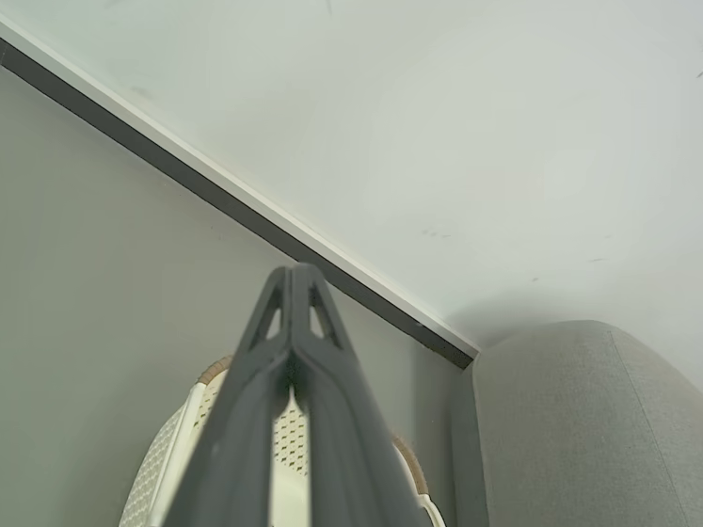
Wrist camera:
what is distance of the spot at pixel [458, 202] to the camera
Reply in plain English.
Estimated at 28.3 inches.
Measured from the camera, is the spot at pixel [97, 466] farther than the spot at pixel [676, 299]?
no
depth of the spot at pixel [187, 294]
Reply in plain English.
The depth is 23.7 inches.
